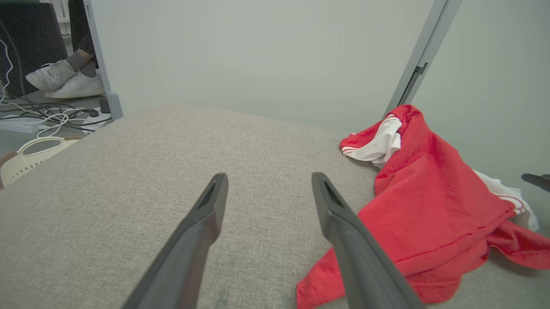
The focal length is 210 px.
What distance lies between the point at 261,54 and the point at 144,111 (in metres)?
0.377

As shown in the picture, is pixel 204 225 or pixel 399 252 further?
pixel 399 252

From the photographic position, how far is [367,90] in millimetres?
661

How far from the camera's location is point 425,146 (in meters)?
0.282

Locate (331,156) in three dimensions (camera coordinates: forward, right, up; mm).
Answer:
(325, 88, -10)

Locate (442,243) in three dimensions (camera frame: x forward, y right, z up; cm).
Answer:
(17.1, 13.9, -7.7)

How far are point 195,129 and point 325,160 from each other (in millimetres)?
212

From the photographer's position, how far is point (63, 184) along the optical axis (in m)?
0.225

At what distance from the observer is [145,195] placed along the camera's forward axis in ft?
0.723

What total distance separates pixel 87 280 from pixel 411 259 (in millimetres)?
240

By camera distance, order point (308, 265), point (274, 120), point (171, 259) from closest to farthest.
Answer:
point (171, 259) → point (308, 265) → point (274, 120)

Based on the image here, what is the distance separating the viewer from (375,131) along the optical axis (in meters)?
0.333

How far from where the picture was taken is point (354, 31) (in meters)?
0.583

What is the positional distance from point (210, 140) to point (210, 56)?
17.45 inches

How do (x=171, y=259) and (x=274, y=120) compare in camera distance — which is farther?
(x=274, y=120)

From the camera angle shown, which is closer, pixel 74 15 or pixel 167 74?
pixel 167 74

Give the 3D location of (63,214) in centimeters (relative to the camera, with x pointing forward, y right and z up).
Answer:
(19.4, -19.6, -6.1)

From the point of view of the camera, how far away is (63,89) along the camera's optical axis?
1106 millimetres

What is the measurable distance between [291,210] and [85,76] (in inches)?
60.03

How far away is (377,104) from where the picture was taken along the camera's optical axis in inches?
26.75

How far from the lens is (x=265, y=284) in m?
0.163

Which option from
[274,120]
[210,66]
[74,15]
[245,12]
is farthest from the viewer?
[74,15]

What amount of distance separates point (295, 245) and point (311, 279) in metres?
0.041
